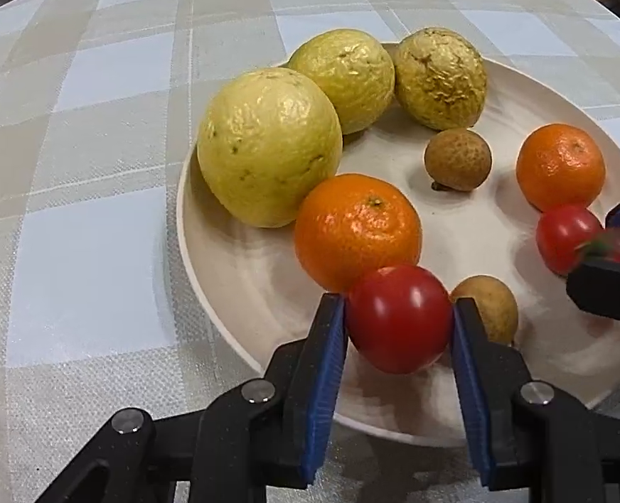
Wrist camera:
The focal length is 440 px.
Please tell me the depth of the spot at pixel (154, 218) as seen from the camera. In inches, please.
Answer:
I'd say 7.3 in.
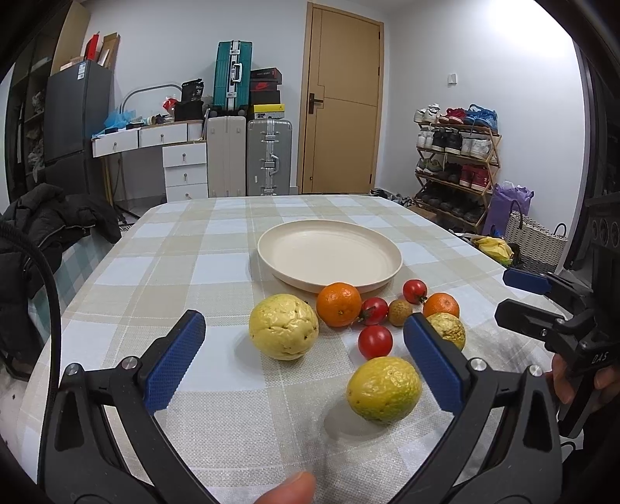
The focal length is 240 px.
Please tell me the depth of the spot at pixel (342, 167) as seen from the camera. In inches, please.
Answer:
I'd say 109.5 in.
